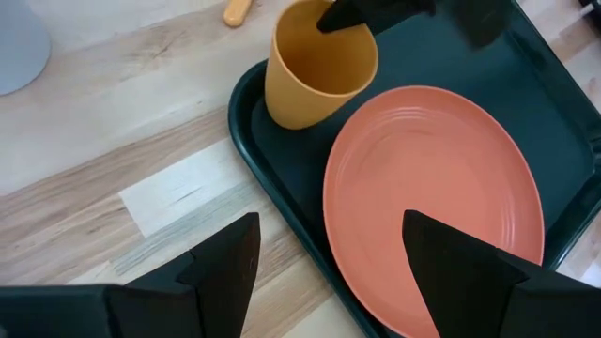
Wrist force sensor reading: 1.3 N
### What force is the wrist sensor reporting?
1.3 N

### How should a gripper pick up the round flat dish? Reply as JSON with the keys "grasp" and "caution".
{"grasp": "pinch the rim from one side", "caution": "lift slowly and keep it level"}

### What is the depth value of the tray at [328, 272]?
Approximately 26.5 centimetres.

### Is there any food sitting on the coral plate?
No, the coral plate is empty.

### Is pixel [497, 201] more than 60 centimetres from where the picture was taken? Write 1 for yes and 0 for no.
0

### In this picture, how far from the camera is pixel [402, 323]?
Its depth is about 27.6 centimetres.

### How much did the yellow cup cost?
Can't tell from a photo.

